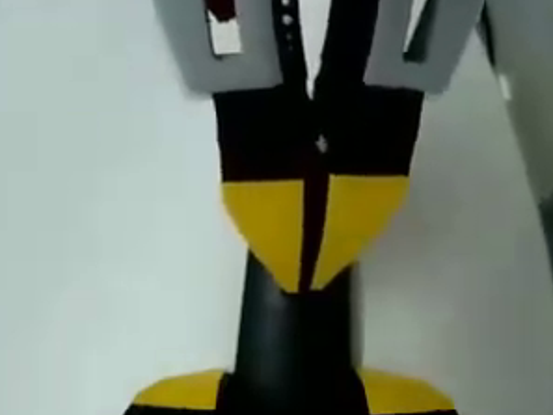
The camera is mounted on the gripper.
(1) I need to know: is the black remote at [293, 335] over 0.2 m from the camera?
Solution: no
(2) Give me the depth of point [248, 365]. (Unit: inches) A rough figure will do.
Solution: roughly 5 in
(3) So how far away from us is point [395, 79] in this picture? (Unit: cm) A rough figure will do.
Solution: roughly 8 cm
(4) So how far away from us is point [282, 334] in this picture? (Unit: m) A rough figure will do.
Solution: roughly 0.12 m
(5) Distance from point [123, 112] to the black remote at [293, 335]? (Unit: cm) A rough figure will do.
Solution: roughly 17 cm
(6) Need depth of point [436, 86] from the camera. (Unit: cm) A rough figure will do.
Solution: roughly 8 cm
